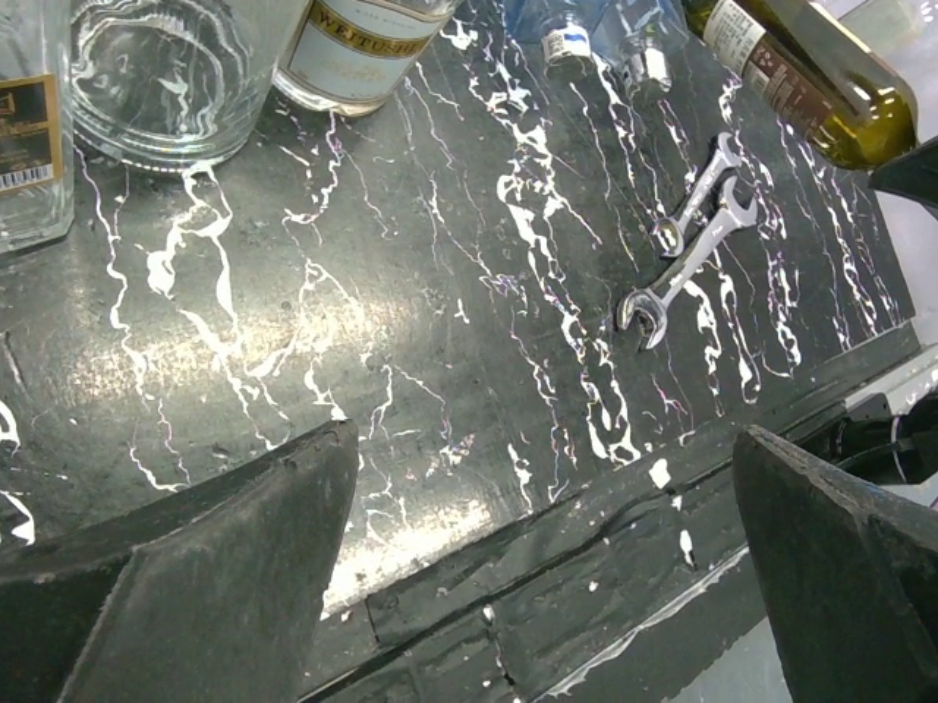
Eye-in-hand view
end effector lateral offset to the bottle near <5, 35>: 5 inches left
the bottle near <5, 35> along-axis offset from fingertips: 3 inches
